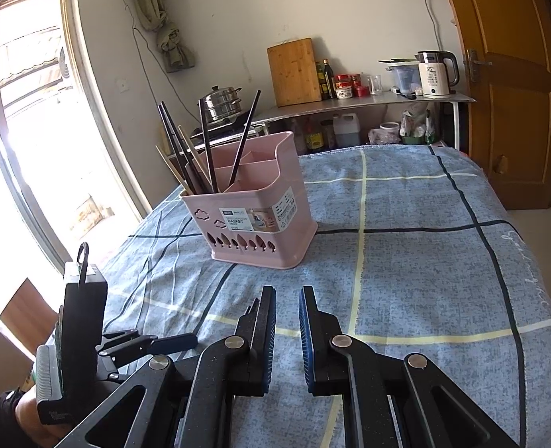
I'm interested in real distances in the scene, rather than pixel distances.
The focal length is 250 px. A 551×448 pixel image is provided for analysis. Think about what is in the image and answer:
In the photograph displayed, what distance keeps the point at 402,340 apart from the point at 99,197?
4117mm

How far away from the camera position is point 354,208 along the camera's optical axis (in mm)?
345

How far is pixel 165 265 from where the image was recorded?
0.377m

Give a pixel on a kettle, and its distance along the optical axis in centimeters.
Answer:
[434, 73], 77.8 centimeters

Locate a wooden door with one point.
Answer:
(514, 85)

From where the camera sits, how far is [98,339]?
0.106 meters

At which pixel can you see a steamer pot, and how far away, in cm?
[221,105], 134.6 cm

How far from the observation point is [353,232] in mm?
309

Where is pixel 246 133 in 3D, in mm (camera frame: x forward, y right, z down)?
(266, -34, -103)

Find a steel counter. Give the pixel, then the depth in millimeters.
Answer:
(366, 101), 1060 millimeters

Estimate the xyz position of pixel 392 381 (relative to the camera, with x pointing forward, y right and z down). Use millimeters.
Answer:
(58, 36, 49)

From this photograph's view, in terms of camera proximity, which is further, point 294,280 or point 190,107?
point 190,107

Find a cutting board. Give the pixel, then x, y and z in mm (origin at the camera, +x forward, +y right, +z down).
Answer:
(295, 71), at (1335, 114, -967)

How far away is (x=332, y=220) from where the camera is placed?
1.132 feet

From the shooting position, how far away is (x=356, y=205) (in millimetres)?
351

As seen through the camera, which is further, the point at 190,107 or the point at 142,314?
the point at 190,107

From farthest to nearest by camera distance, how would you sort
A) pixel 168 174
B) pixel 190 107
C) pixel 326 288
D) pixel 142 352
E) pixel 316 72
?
1. pixel 190 107
2. pixel 168 174
3. pixel 316 72
4. pixel 326 288
5. pixel 142 352

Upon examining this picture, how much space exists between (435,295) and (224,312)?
0.734 feet

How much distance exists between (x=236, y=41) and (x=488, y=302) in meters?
1.853

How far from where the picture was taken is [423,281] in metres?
0.208

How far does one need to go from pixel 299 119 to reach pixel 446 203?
4.317 ft

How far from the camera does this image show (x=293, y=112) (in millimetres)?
1178
